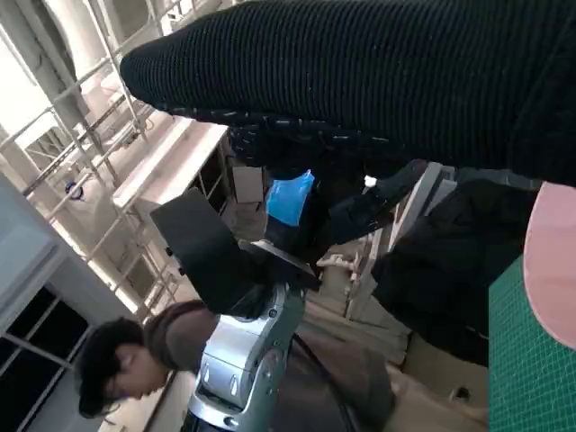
The distance from the camera to the spot at x=509, y=243 is 112 cm.
In the real scene, the spot at x=509, y=243 and the spot at x=475, y=244 are separated by 10 cm, point to point.
In camera coordinates, the spot at x=475, y=244 has a depth of 114 cm.
The distance from the camera to the spot at x=464, y=235 is 116 cm.
